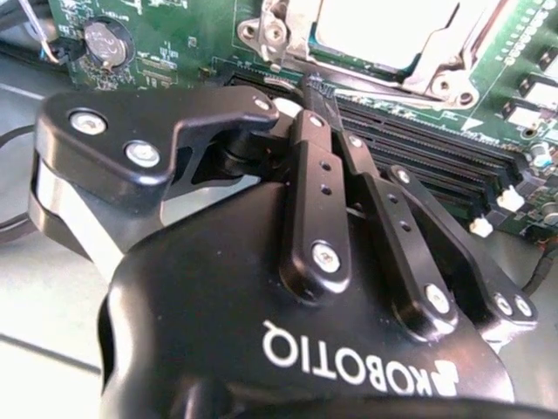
1. Is the spot at pixel (345,184) nearer the camera than the spot at pixel (418,113) is?
yes
2. Depth ordering question: the spot at pixel (99,150) in front of the cpu cover seen at (440,73) relative to the camera?
yes
3. depth of the spot at pixel (311,67)
Answer in inches.
5.8 in
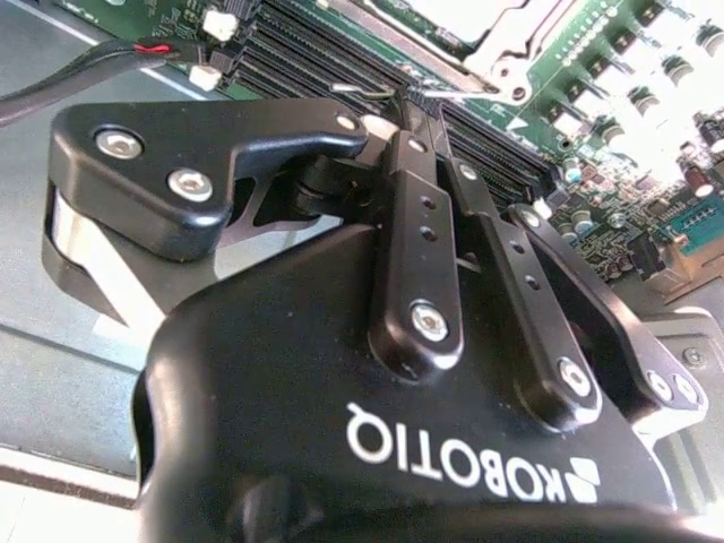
4. Is the locking lever seen at (360,87) nearer the camera than the spot at pixel (79,396) is?
no
5. Depth ordering question: the spot at pixel (438,51) in front of the spot at pixel (629,315) relative to the camera?
no
6. depth of the spot at pixel (690,380)
Answer in inches.
3.5 in
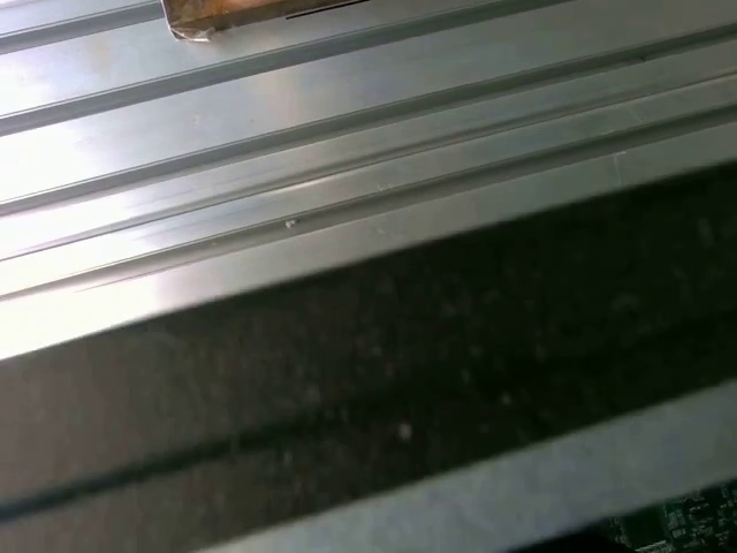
7. Is the spot at pixel (115,271) nearer the camera than the matt black case wall seen at (403,381) is?
no
8. Depth ordering question: the spot at pixel (295,416) in front of the spot at pixel (215,302) relative to the camera?
yes
9. depth of the spot at pixel (267,174)
Answer in inches.
8.2 in
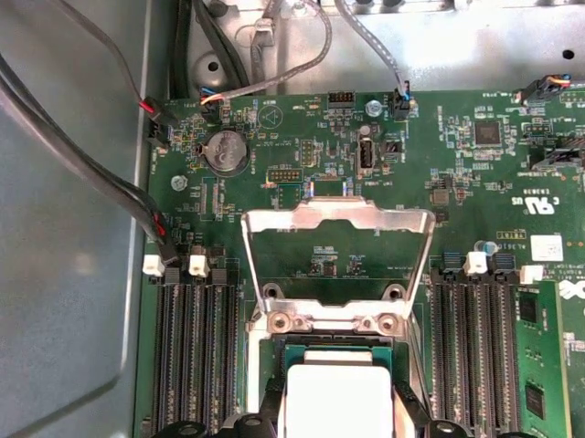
10. Is the spot at pixel (227,395) nearer the camera than the spot at pixel (300,222) is?
no
11. depth of the spot at pixel (116,375)
Answer in inches.
6.1 in
